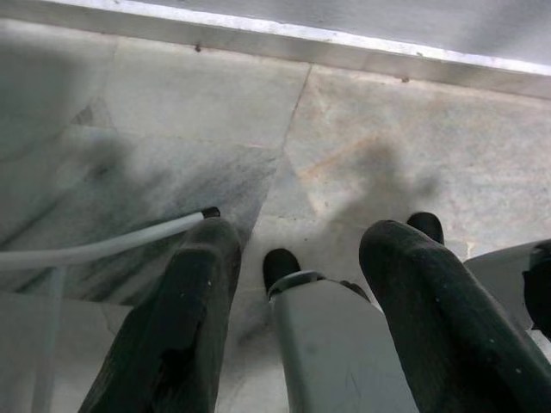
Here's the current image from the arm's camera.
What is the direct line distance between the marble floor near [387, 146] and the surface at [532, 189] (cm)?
29.9 centimeters
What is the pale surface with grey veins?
Marble-like floor tiles
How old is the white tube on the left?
I can't tell its age from the photo.
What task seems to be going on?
Unclear; the gripper is just hovering
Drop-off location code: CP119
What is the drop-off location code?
CP119
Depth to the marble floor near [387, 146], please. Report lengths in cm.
65.4 centimeters
